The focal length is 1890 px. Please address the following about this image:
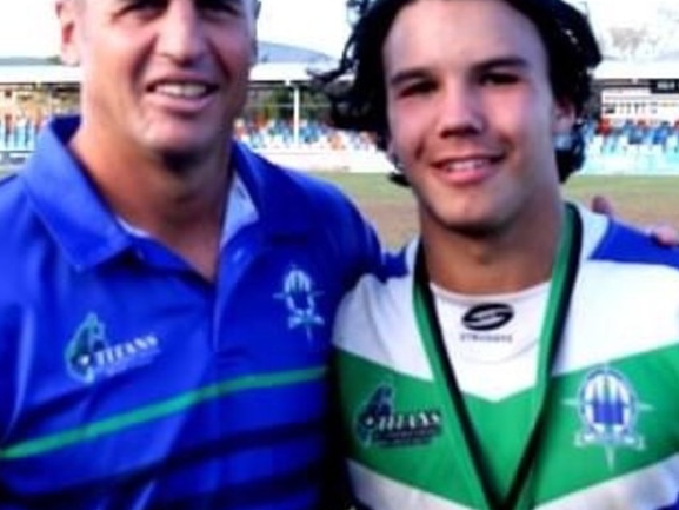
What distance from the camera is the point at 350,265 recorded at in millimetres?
3215

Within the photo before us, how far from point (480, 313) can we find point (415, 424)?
0.20m

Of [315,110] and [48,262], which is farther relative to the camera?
[315,110]

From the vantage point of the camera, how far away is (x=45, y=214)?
109 inches

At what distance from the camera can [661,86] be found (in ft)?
242

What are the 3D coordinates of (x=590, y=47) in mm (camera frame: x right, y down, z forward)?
(421, -348, 3172)

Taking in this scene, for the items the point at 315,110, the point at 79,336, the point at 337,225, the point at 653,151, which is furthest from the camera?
the point at 653,151

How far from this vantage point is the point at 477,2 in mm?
2936

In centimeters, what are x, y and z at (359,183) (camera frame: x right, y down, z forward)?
(53, -190, 5001)

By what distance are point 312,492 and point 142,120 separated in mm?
641

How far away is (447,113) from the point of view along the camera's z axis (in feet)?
9.38

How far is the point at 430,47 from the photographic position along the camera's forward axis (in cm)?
291

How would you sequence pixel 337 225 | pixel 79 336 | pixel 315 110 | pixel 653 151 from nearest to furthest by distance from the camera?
1. pixel 79 336
2. pixel 337 225
3. pixel 315 110
4. pixel 653 151

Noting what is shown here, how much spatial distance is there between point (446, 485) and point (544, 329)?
28 centimetres

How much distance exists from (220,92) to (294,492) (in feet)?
2.05

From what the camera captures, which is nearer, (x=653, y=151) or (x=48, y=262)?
(x=48, y=262)

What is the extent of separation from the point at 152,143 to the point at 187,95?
88 millimetres

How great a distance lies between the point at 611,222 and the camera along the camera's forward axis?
3047 mm

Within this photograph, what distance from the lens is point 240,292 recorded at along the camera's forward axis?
114 inches

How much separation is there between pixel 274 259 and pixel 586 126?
687mm

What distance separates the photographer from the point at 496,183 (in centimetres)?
284

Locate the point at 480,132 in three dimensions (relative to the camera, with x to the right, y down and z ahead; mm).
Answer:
(213, -184, 2840)
